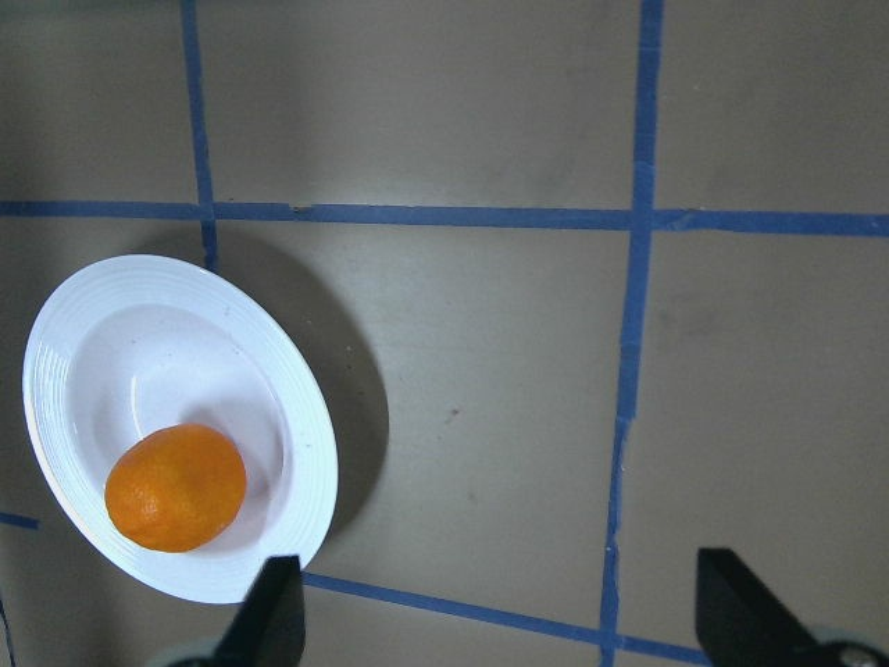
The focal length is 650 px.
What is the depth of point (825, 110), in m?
0.279
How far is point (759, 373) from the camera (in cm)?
31.4
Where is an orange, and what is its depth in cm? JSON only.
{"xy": [177, 487], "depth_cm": 35.7}
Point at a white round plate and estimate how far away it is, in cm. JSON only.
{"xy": [146, 343], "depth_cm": 40.4}
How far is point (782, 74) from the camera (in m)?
0.280
